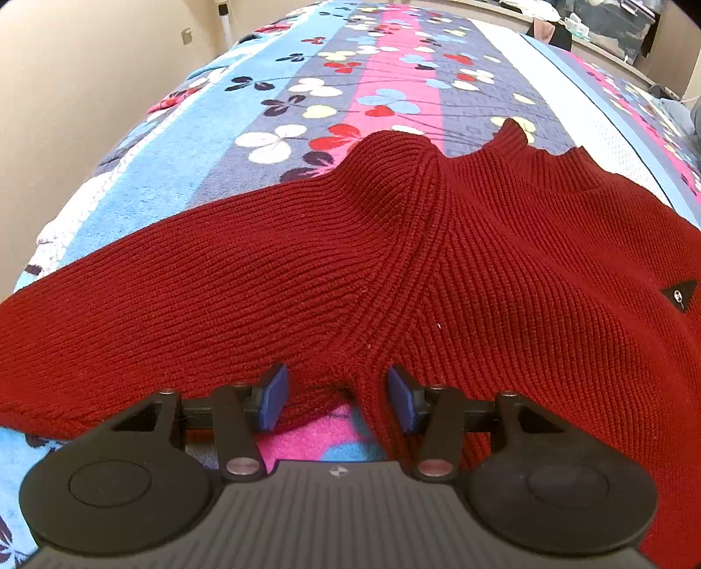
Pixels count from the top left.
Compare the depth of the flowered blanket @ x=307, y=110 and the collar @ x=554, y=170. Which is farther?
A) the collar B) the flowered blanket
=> B) the flowered blanket
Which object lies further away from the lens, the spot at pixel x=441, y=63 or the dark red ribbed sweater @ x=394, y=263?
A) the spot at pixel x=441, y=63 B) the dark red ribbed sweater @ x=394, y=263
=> A) the spot at pixel x=441, y=63
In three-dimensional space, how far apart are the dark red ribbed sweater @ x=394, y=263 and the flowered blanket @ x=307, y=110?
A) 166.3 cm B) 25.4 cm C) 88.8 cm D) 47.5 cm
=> B) 25.4 cm
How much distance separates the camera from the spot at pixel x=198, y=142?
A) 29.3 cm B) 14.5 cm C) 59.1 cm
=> A) 29.3 cm
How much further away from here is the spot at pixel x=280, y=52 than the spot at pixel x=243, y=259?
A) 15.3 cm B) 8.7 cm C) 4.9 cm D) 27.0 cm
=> D) 27.0 cm
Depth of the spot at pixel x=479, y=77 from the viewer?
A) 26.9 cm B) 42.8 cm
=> B) 42.8 cm
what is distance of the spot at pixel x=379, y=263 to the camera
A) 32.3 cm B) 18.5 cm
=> B) 18.5 cm
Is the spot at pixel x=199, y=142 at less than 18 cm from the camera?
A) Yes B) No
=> B) No
